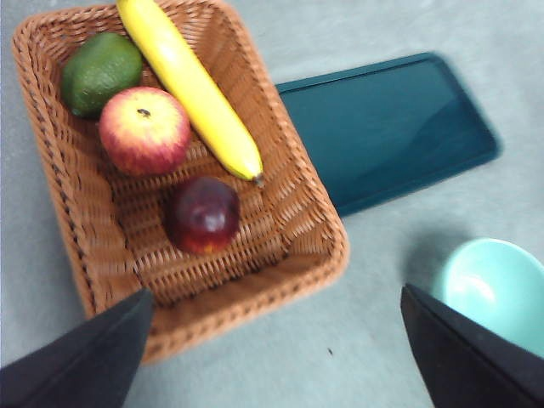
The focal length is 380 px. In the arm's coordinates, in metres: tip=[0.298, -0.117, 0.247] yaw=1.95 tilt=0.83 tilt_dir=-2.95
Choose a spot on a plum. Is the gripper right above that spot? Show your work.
Plum: at (202, 215)
Where the gripper would land: (227, 357)
Gap right in the picture ≈ -0.028 m
Gap up in the picture ≈ 0.091 m
Picture right, in the arm's axes = (cos(yaw), sin(yaw)) = (cos(1.95), sin(1.95)) = (-0.370, 0.929)
Picture up, in the arm's axes = (-sin(yaw), cos(yaw)) = (-0.929, -0.370)
Move = gap right × picture right + gap up × picture up = -0.028 × (-0.370, 0.929) + 0.091 × (-0.929, -0.370) = (-0.074, -0.060) m
Goal = tip + move = (0.298, -0.117) + (-0.074, -0.060) = (0.224, -0.177) m
Length of the move = √((-0.074)² + (-0.060)²) = 0.095 m
Lined up (within 0.02 m)? 0.095 ≥ 0.02, so no
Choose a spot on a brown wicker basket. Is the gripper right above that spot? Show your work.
Brown wicker basket: at (51, 170)
Where the gripper would land: (227, 357)
Gap right in the picture ≈ -0.138 m
Gap up in the picture ≈ 0.119 m
Picture right, in the arm's axes = (cos(yaw), sin(yaw)) = (cos(1.95), sin(1.95)) = (-0.370, 0.929)
Picture up, in the arm's axes = (-sin(yaw), cos(yaw)) = (-0.929, -0.370)
Move = gap right × picture right + gap up × picture up = -0.138 × (-0.370, 0.929) + 0.119 × (-0.929, -0.370) = (-0.059, -0.172) m
Goal = tip + move = (0.298, -0.117) + (-0.059, -0.172) = (0.239, -0.289) m
Length of the move = √((-0.059)² + (-0.172)²) = 0.182 m
Lined up (within 0.02 m)? 0.182 ≥ 0.02, so no
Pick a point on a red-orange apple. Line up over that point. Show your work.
Red-orange apple: at (145, 129)
Where the gripper would land: (227, 357)
Gap right in the picture ≈ -0.075 m
Gap up in the picture ≈ 0.152 m
Picture right, in the arm's axes = (cos(yaw), sin(yaw)) = (cos(1.95), sin(1.95)) = (-0.370, 0.929)
Picture up, in the arm's axes = (-sin(yaw), cos(yaw)) = (-0.929, -0.370)
Move = gap right × picture right + gap up × picture up = -0.075 × (-0.370, 0.929) + 0.152 × (-0.929, -0.370) = (-0.113, -0.126) m
Goal = tip + move = (0.298, -0.117) + (-0.113, -0.126) = (0.185, -0.243) m
Length of the move = √((-0.113)² + (-0.126)²) = 0.169 m
Lined up before the move (within 0.02 m)? 0.169 ≥ 0.02, so no
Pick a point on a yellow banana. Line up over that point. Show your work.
Yellow banana: at (191, 85)
Where the gripper would land: (227, 357)
Gap right in the picture ≈ -0.047 m
Gap up in the picture ≈ 0.215 m
Picture right, in the arm's axes = (cos(yaw), sin(yaw)) = (cos(1.95), sin(1.95)) = (-0.370, 0.929)
Picture up, in the arm's axes = (-sin(yaw), cos(yaw)) = (-0.929, -0.370)
Move = gap right × picture right + gap up × picture up = -0.047 × (-0.370, 0.929) + 0.215 × (-0.929, -0.370) = (-0.182, -0.123) m
Goal = tip + move = (0.298, -0.117) + (-0.182, -0.123) = (0.116, -0.240) m
Length of the move = √((-0.182)² + (-0.123)²) = 0.220 m
Lined up before the move (within 0.02 m)? 0.220 ≥ 0.02, so no
